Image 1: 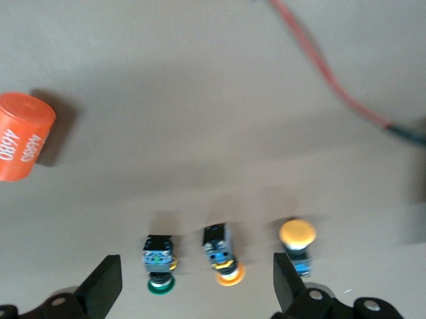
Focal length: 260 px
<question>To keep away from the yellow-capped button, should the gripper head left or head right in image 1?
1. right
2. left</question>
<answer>2</answer>
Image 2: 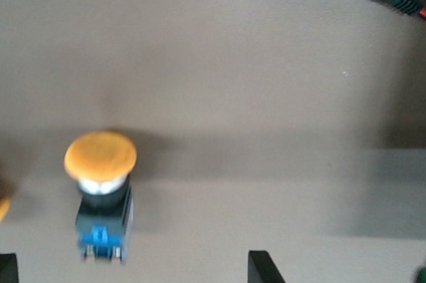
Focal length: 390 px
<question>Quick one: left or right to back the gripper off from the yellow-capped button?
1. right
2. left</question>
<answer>1</answer>
